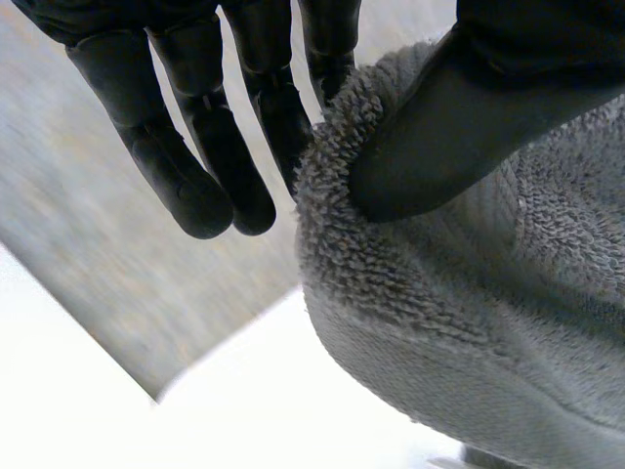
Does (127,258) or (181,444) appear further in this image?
(127,258)

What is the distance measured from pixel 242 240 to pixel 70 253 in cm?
27.3

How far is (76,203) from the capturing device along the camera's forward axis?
0.598m

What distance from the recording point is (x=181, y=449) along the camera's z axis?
0.509 meters

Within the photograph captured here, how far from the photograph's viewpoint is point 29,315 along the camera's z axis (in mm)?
552

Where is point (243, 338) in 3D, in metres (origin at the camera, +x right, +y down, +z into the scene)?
(-0.122, 0.177, 0.672)

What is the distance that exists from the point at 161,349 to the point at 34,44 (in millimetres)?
509

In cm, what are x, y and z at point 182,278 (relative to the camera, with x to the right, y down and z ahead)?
(-22.7, 7.1, 66.1)

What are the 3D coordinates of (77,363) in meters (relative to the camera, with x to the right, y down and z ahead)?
(-0.349, 0.187, 0.562)

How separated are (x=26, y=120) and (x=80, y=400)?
16.21 inches

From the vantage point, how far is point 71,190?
593 millimetres

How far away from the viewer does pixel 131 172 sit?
0.610m

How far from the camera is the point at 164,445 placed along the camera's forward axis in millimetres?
539

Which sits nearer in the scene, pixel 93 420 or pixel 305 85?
pixel 93 420

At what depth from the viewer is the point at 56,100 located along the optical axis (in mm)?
566

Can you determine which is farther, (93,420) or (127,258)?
(127,258)

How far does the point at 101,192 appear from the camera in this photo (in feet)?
1.983

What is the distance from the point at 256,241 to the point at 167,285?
0.555 feet

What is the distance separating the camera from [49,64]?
0.556 meters

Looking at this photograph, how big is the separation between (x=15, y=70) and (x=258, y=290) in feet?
1.624

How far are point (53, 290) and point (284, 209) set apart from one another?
399 mm
